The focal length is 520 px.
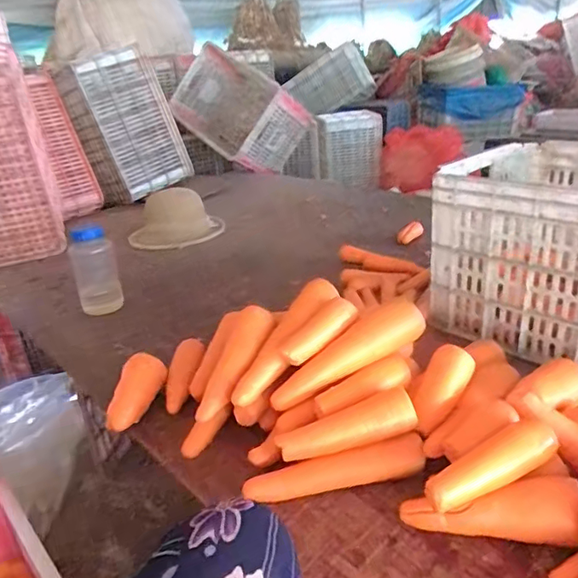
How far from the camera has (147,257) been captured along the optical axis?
1.321 metres

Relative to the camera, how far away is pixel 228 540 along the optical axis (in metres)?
0.405

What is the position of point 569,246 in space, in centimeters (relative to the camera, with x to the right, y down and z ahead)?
(37.1, -5.6, 68.7)

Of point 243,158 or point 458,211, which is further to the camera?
point 243,158

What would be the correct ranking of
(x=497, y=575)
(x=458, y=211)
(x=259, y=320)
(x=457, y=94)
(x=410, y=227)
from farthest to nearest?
(x=457, y=94) → (x=410, y=227) → (x=458, y=211) → (x=259, y=320) → (x=497, y=575)

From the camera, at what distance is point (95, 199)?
1741 millimetres

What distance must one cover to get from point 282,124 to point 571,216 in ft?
4.939

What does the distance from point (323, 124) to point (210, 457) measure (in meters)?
1.947

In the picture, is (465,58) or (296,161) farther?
(465,58)

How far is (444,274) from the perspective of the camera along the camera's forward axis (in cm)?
83.7

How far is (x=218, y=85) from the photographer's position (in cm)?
228.4

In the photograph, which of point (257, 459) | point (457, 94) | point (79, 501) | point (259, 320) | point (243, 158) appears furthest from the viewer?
point (457, 94)

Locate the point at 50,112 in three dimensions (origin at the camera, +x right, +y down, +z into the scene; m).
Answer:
(-0.745, -0.553, 1.627)

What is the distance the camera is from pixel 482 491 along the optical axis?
0.493m

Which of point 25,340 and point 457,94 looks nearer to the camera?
point 25,340

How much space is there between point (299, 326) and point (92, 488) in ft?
2.129

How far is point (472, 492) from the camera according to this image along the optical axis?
1.602ft

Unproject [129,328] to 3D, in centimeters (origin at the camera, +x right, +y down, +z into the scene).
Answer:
(-30.5, 7.6, 99.2)

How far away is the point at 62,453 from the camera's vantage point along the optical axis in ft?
3.463

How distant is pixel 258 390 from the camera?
2.096 feet

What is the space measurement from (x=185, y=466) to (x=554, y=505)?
407mm

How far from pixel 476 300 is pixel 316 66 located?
2.084 m

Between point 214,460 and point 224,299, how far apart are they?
0.489 meters
